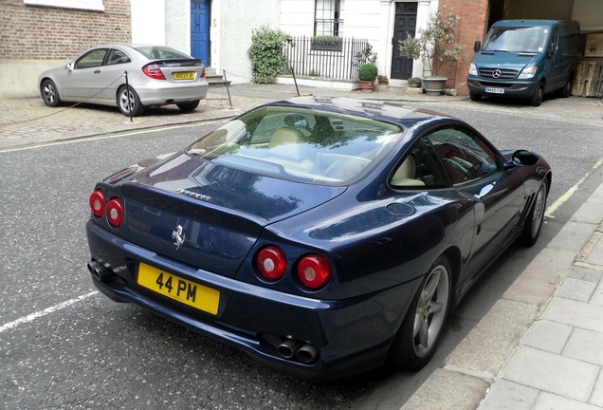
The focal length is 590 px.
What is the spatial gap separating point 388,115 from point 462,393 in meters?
1.78

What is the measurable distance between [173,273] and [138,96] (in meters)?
10.0

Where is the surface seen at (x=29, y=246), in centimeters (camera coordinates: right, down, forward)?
(-227, 34, 491)

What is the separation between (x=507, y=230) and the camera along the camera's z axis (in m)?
4.55

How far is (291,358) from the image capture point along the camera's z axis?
2.72 m

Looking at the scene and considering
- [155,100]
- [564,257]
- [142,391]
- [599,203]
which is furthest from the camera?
[155,100]

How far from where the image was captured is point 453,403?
2.97m

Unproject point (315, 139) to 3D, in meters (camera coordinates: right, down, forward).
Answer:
(0.08, -0.40, 3.62)

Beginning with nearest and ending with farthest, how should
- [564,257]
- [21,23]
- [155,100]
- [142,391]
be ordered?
[142,391] < [564,257] < [155,100] < [21,23]

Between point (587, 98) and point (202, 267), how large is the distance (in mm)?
20246

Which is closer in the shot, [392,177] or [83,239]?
[392,177]

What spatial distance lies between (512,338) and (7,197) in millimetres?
5225

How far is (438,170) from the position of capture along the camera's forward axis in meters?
3.67

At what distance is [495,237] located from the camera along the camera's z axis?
4.25 metres

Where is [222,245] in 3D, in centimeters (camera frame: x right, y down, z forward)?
(-38, 19, 281)

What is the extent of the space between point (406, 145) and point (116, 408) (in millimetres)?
2113

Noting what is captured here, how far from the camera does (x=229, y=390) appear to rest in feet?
10.0

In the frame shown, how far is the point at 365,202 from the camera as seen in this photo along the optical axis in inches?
120

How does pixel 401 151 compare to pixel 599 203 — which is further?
pixel 599 203

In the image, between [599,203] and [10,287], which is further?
[599,203]

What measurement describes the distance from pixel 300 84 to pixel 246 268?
1927 cm

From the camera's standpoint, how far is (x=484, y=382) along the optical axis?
3.17 metres

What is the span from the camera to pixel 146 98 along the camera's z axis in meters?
12.2
